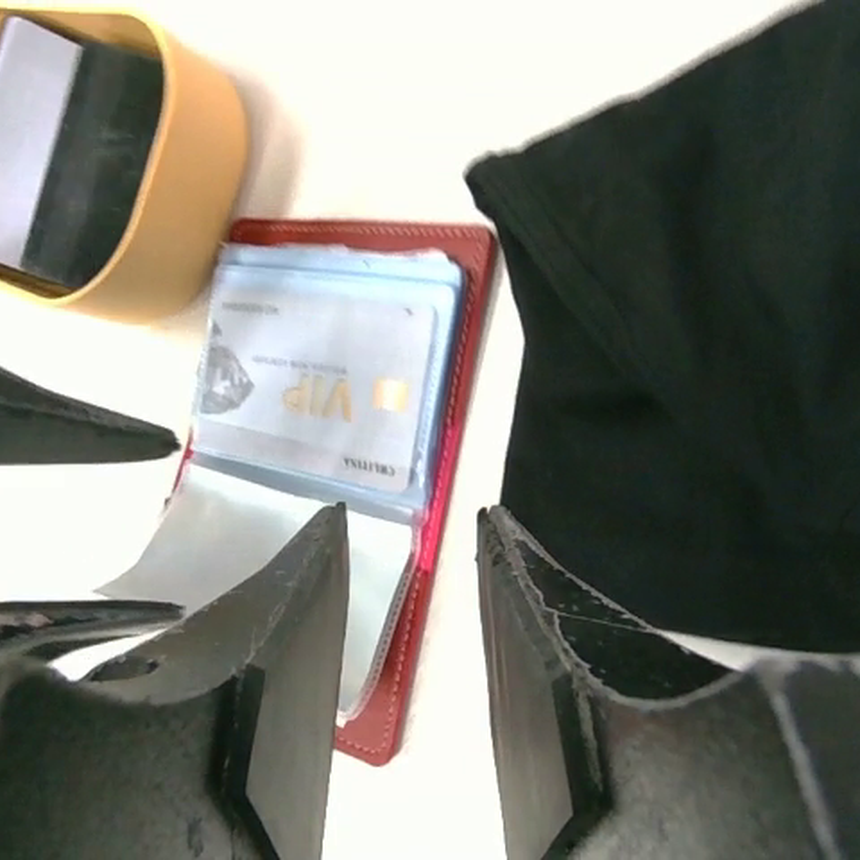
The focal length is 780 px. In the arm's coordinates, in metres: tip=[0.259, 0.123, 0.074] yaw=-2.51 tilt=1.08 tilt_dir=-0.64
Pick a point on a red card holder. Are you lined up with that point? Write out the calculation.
Red card holder: pixel (373, 730)
Going straight down, the gripper lands at: (529, 521)
Gap right in the image ≈ -0.050 m
Gap up in the image ≈ -0.060 m
Image right, in the arm's axes = (cos(yaw), sin(yaw)) = (cos(-2.51), sin(-2.51)) = (-0.807, -0.590)
Image up, in the arm's axes = (-sin(yaw), cos(yaw)) = (0.590, -0.807)
Move = gap right * image right + gap up * image up = -0.050 * (-0.807, -0.590) + (-0.060) * (0.590, -0.807) = (0.005, 0.078) m
Target = tip + move = (0.259, 0.123) + (0.005, 0.078) = (0.264, 0.201) m
Length of the move = sqrt(0.005^2 + 0.078^2) = 0.078 m
Lined up (within 0.02 m)? 0.078 >= 0.02, so no
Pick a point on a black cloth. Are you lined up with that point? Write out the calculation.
Black cloth: pixel (842, 246)
Going straight down, the gripper lands at: (529, 521)
Gap right in the image ≈ 0.077 m
Gap up in the image ≈ 0.054 m
Image right, in the arm's axes = (cos(yaw), sin(yaw)) = (cos(-2.51), sin(-2.51)) = (-0.807, -0.590)
Image up, in the arm's axes = (-sin(yaw), cos(yaw)) = (0.590, -0.807)
Move = gap right * image right + gap up * image up = 0.077 * (-0.807, -0.590) + 0.054 * (0.590, -0.807) = (-0.030, -0.089) m
Target = tip + move = (0.259, 0.123) + (-0.030, -0.089) = (0.229, 0.034) m
Length of the move = sqrt((-0.030)^2 + (-0.089)^2) = 0.094 m
Lined up (within 0.02 m)? 0.094 >= 0.02, so no
